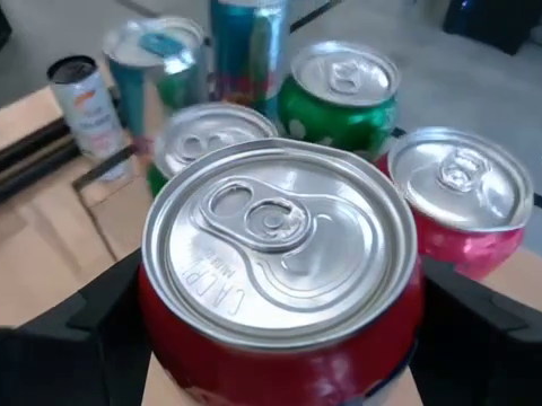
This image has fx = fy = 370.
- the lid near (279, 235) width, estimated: 5.8 centimetres
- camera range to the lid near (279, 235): 7.9 centimetres
